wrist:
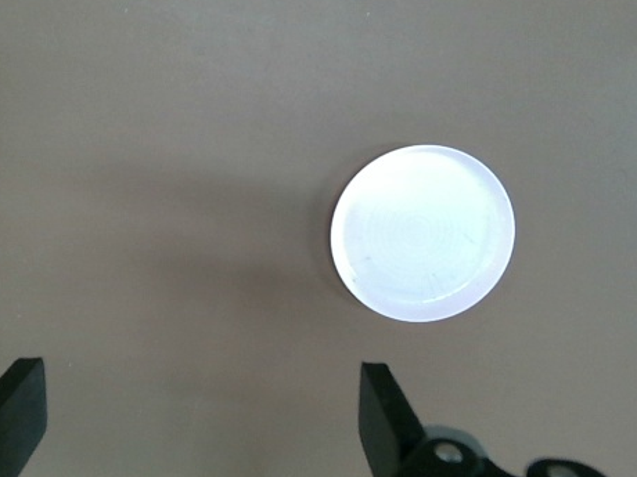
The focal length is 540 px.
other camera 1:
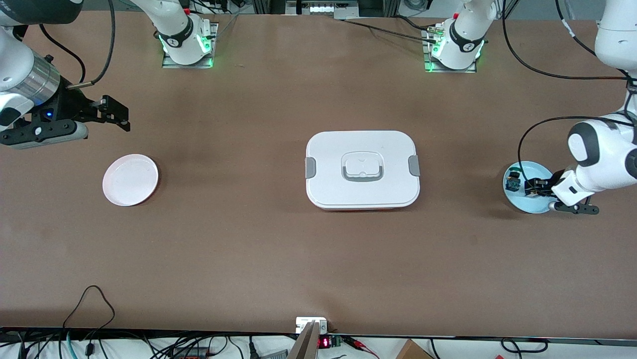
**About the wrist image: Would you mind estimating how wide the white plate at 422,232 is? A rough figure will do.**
Around 19 cm, I'd say.

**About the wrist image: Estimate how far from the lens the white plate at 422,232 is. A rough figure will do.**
About 56 cm.

